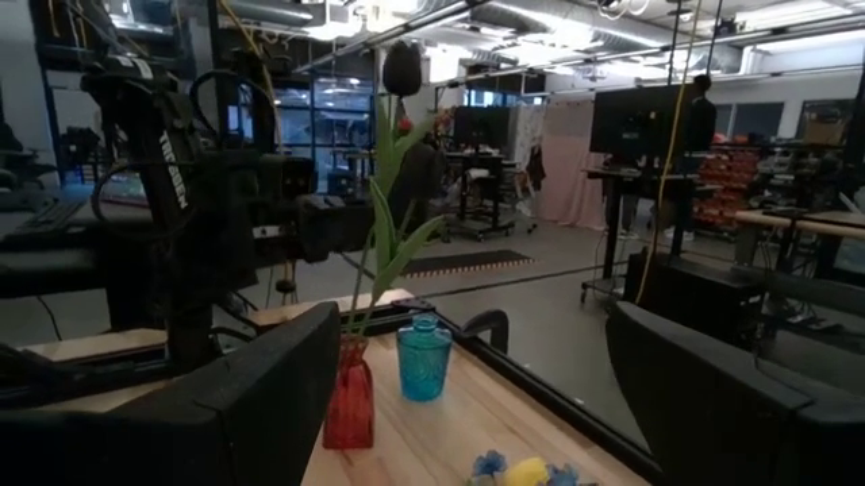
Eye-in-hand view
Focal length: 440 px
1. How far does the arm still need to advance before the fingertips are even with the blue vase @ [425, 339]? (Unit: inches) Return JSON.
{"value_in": 13.9}
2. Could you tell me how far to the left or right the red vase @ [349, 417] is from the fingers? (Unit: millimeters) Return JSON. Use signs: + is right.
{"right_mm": -100}
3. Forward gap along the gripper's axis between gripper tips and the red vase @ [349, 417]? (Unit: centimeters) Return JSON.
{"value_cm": 25.8}
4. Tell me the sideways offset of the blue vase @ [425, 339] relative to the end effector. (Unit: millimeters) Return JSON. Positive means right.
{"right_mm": -25}
